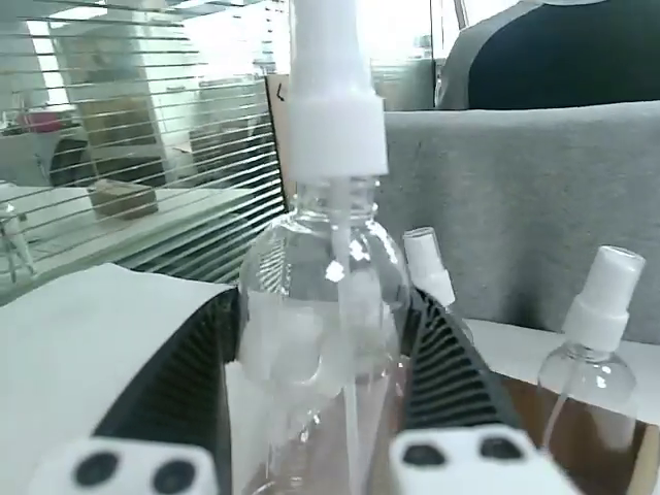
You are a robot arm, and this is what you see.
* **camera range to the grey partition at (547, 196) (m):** 0.357
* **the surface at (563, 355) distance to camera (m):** 0.218
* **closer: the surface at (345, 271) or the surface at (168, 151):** surface at (345, 271)
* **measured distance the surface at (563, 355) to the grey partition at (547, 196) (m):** 0.174
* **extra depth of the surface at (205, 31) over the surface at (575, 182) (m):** 0.519
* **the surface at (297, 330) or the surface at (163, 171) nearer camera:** surface at (297, 330)
